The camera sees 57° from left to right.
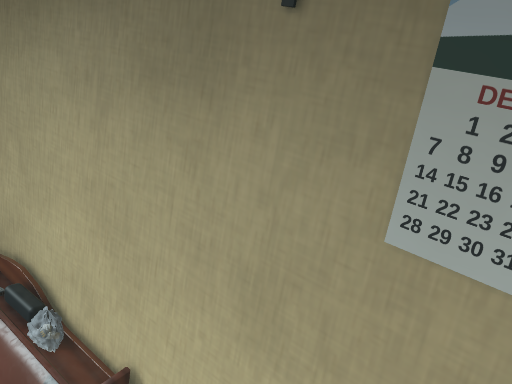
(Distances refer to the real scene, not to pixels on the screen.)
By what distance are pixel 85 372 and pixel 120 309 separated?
0.605 feet

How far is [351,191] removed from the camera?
2.235ft

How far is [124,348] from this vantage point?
3.673ft

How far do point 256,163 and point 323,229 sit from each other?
0.16 meters

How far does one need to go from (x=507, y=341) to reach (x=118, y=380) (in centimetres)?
83.1

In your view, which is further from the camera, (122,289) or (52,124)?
(52,124)

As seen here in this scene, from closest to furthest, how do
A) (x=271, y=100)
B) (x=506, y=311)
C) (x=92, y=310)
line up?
(x=506, y=311)
(x=271, y=100)
(x=92, y=310)

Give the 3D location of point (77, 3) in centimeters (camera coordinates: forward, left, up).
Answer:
(108.7, 41.0, 43.3)

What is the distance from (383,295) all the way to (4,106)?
4.083ft

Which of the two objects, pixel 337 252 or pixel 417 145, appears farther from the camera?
pixel 337 252

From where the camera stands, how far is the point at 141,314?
105.8cm

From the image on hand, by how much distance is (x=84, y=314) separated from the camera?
1.23 meters

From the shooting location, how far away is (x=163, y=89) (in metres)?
0.93

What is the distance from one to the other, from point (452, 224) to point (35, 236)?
1173 millimetres

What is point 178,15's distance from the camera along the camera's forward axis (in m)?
0.87

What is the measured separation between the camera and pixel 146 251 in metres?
1.02

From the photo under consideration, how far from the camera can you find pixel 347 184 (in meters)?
0.68

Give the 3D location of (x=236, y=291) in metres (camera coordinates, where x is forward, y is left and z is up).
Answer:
(0.855, 0.035, -0.180)

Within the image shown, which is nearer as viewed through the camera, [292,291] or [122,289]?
[292,291]

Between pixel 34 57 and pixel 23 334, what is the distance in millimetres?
724

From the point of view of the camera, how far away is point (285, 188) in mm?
758

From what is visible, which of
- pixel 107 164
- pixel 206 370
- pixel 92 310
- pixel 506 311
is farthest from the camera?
pixel 92 310

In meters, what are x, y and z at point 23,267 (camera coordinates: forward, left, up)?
(1.409, 0.692, -0.225)
